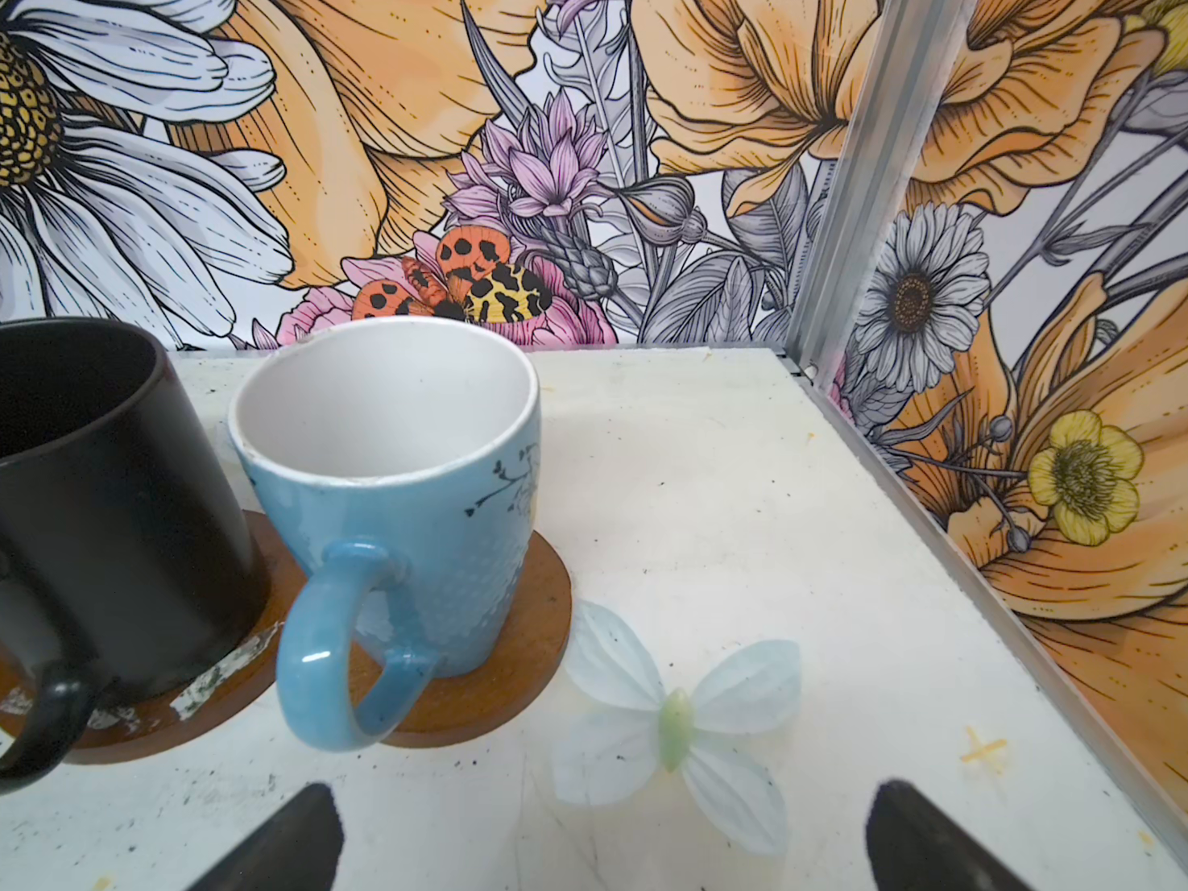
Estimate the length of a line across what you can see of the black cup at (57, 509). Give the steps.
Real size: about 13.2 cm
Endpoints: (57, 319), (57, 762)
Size in pixels = 762 - 319 = 443 px
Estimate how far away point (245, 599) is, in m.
0.211
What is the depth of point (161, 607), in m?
0.178
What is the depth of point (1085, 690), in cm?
29.3
